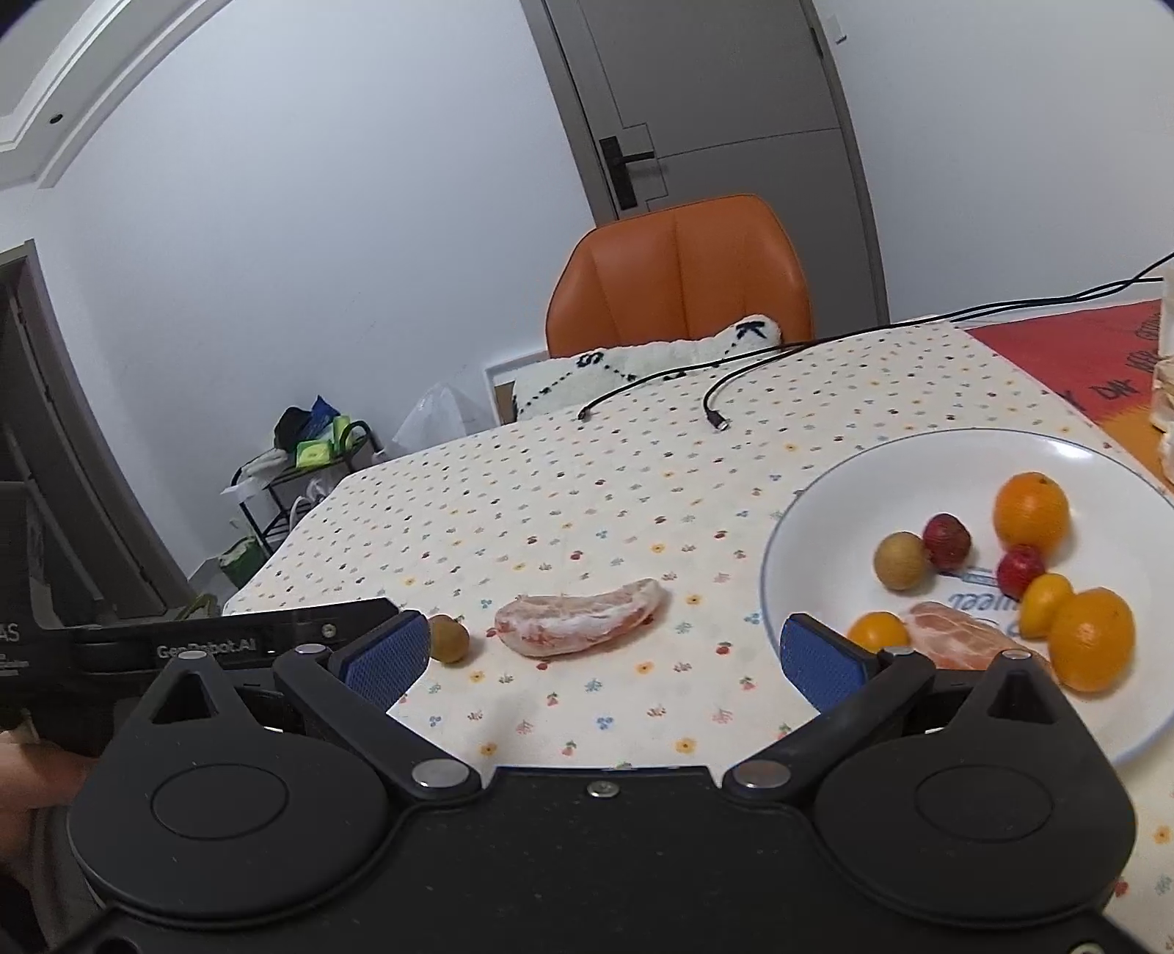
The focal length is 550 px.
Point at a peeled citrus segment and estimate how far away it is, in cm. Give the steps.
Location: (536, 627)
Edge pixels: (497, 631), (654, 609)
Size in pixels = √((654 - 497)² + (631 - 609)²) = 159 px
True size ≈ 8.0 cm
Depth = focal length · true size / size in pixels = 550 · 8.0 / 159 = 27.7 cm
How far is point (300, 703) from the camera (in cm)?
7.0
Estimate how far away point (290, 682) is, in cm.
7.3
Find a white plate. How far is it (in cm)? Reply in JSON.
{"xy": [817, 564], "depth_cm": 22.9}
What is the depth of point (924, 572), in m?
0.209
